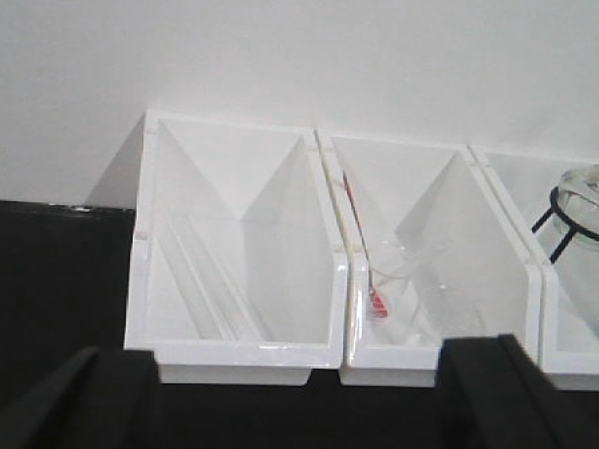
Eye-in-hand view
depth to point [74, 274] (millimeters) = 577
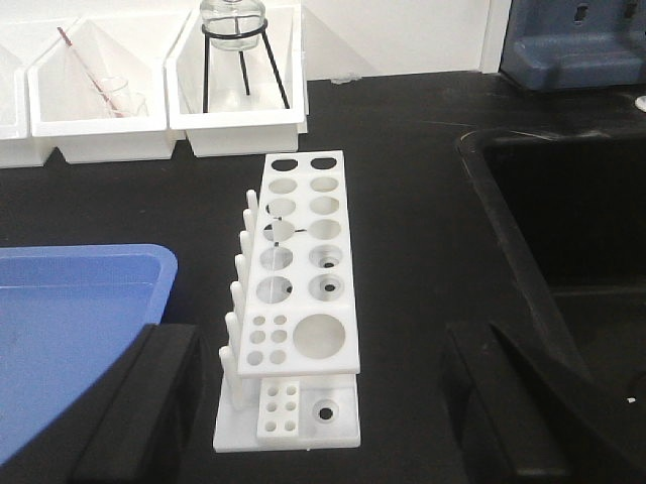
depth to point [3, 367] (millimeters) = 400
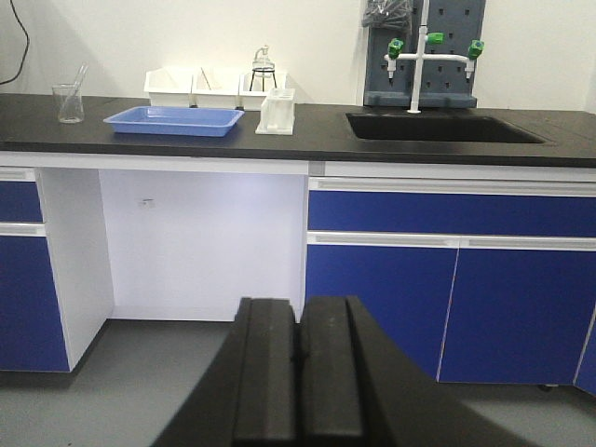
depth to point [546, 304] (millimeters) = 1241
